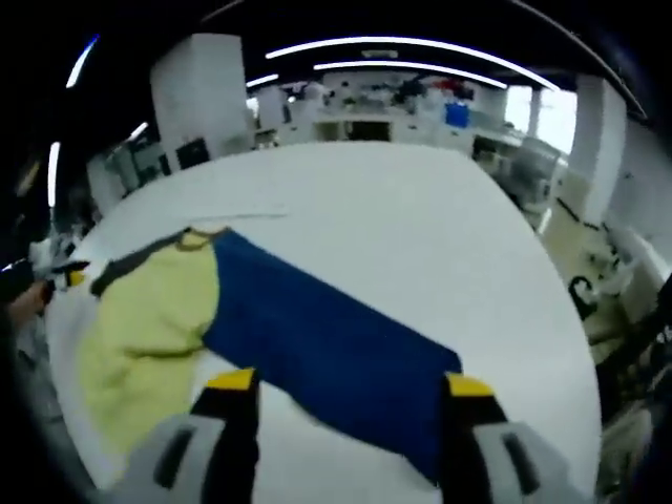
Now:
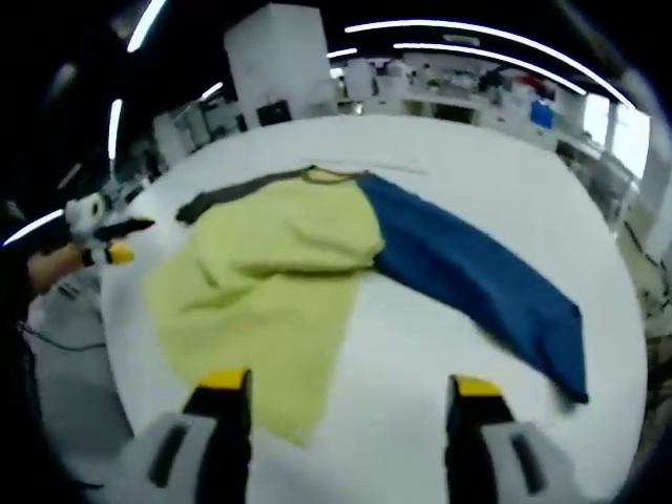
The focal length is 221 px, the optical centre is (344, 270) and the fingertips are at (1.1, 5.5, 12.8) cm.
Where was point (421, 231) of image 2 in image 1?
[255, 296]
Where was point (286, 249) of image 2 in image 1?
[148, 330]
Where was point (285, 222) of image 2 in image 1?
[153, 299]
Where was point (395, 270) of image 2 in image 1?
[223, 348]
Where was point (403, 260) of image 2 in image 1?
[230, 336]
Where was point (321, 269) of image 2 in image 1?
[166, 351]
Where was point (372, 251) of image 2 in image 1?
[201, 331]
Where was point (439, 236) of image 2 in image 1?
[270, 301]
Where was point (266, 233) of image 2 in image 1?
[140, 314]
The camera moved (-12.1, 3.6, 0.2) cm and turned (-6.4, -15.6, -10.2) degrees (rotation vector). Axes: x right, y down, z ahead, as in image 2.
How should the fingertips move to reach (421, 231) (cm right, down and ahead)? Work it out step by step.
Match in image 1: (255, 296)
Lens distortion: too large to triangulate
Estimated depth ~ 23.4 cm
Right of the camera ~ 8.7 cm
Down from the camera ~ -4.4 cm
Offset = (right, down, depth) - fingertips = (8.7, -4.4, 23.4) - (1.1, 5.5, 12.8) = (7.6, -9.9, 10.6) cm
Would the fingertips close on that exact spot? no
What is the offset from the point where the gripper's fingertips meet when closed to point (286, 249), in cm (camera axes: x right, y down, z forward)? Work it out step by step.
Match in image 1: (148, 330)
Lens distortion: too large to triangulate
Estimated depth ~ 24.8 cm
Right of the camera ~ -6.7 cm
Down from the camera ~ -2.5 cm
Offset = (right, down, depth) - fingertips = (-6.7, -2.5, 24.8) - (1.1, 5.5, 12.8) = (-7.8, -8.0, 12.0) cm
Would the fingertips close on that exact spot? no
